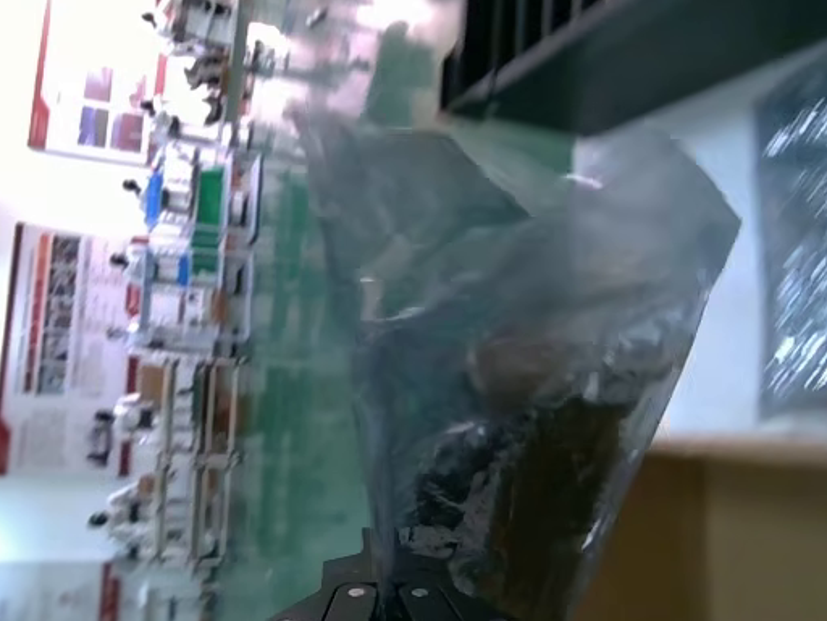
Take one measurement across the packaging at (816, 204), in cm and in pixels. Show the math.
Physical size ≈ 22.5 cm
Edge pixels: (816, 60), (816, 408)
Size in the image = 408 − 60 = 348 px
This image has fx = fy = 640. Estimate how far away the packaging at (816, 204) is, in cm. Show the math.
Depth = focal length × physical size ÷ size in the image = 640 × 22.5 ÷ 348 = 41.4 cm
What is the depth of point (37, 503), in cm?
617.0
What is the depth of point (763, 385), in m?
0.425
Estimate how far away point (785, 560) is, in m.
0.411
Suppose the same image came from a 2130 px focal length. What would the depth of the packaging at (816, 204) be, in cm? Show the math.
Depth = focal length × physical size ÷ size in the image = 2130 × 22.5 ÷ 348 = 137.7 cm
